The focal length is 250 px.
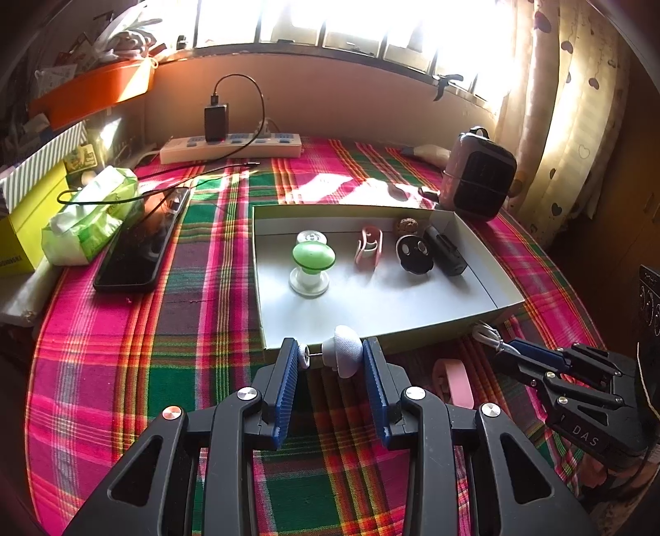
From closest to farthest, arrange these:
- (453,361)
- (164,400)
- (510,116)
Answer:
(164,400)
(453,361)
(510,116)

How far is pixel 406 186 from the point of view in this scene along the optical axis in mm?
396

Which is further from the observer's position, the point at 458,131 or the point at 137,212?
the point at 458,131

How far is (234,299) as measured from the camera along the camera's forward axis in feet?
0.628

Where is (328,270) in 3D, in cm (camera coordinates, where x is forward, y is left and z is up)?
(22.8, 0.1, 0.9)

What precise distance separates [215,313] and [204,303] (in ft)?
0.047

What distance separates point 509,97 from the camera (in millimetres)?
377

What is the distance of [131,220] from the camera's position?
219 millimetres

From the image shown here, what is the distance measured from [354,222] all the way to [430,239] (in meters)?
0.088

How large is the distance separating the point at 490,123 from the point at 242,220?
2.437ft

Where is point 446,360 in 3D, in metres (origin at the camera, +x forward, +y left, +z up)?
(0.165, -0.085, -0.058)

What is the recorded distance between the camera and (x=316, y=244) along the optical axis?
0.656ft

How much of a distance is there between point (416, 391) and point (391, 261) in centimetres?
18.5

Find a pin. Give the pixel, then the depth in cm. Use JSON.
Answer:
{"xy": [342, 355], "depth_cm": 10.9}

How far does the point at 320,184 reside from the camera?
1.113ft

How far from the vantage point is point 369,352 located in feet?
0.347

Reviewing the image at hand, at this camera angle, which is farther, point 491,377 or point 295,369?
point 491,377

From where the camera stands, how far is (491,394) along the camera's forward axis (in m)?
0.168
